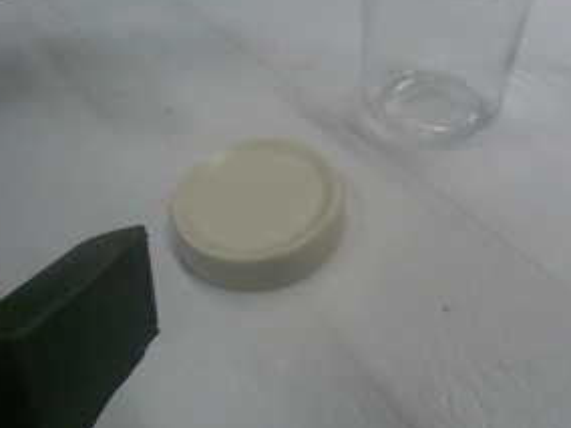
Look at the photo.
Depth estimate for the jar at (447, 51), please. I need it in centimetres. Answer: The jar at (447, 51) sits about 21.3 cm away.
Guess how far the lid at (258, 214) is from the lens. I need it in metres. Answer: 0.204 m, roughly.
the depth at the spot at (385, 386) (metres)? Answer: Close to 0.163 m.
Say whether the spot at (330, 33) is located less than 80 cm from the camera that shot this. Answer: yes
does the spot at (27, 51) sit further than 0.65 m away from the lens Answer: no
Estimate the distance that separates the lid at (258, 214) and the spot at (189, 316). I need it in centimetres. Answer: Around 5.4 cm.
